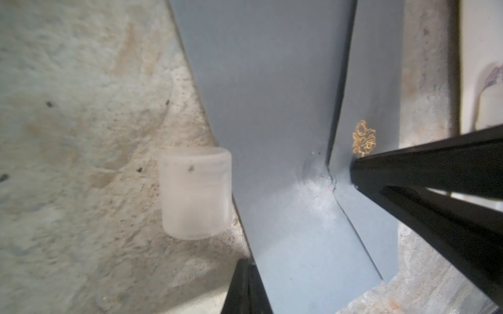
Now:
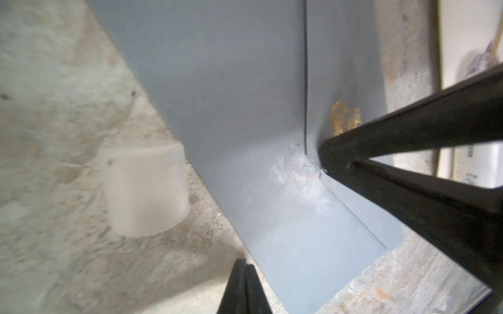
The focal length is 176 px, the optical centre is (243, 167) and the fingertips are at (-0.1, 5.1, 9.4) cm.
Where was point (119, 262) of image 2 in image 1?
[144, 267]
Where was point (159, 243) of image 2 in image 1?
[183, 248]
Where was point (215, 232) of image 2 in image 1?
[236, 239]
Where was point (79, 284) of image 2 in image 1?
[105, 287]
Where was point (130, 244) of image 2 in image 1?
[155, 249]
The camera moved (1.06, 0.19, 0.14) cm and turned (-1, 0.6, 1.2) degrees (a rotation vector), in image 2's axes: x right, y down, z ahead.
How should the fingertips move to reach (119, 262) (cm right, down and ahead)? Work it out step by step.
Same point in image 1: (144, 267)
Lens distortion: small
With the camera's turn undone = (144, 267) rotated by (1, -0.6, -1.2) degrees = (145, 266)
Disparity in x = 145 - 119 = 26 px
Pixels from centre = 145 - 243 = -98 px
Depth = (focal length * move right - pixels from centre * move ahead) / disparity = (176 * 1.06 - (-98) * 0.14) / 26 = (186.56 - (-13.72)) / 26 = 200.28 / 26 = 7.7 cm
Right of the camera ≈ -5.4 cm
Down from the camera ≈ 3.9 cm
From the fingertips = (right, down, depth) - fingertips = (-5.4, 3.9, 7.7) - (-0.1, 5.1, 9.4) = (-5.3, -1.2, -1.7) cm
Between the fingers? no
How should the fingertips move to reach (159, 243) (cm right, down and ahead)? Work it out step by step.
Same point in image 1: (183, 248)
Lens distortion: small
With the camera's turn undone = (183, 248) rotated by (1, -0.6, -1.2) degrees = (183, 246)
Disparity in x = 183 - 159 = 24 px
Pixels from centre = 183 - 243 = -60 px
Depth = (focal length * move right - pixels from centre * move ahead) / disparity = (176 * 1.06 - (-60) * 0.14) / 24 = (186.56 - (-8.4)) / 24 = 194.96 / 24 = 8.1 cm
Right of the camera ≈ -3.8 cm
Down from the camera ≈ 3.3 cm
From the fingertips = (right, down, depth) - fingertips = (-3.8, 3.3, 8.1) - (-0.1, 5.1, 9.4) = (-3.7, -1.8, -1.3) cm
Between the fingers? no
